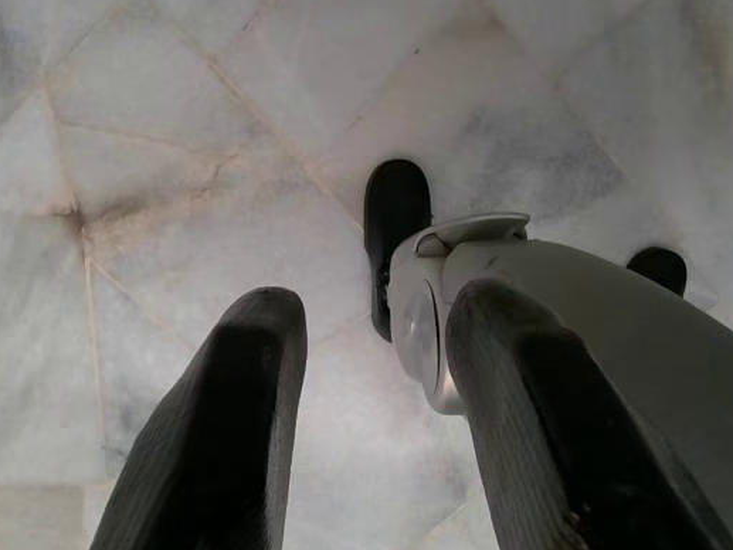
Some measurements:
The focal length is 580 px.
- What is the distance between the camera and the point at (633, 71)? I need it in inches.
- approximately 25.1 inches
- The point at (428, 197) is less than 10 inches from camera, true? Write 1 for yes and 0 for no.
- 0
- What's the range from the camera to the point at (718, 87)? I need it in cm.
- approximately 64.2 centimetres
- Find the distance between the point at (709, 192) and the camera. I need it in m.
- approximately 0.656 metres
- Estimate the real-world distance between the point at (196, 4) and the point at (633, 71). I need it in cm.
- approximately 47.4 centimetres
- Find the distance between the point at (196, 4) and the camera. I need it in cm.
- approximately 59.9 centimetres
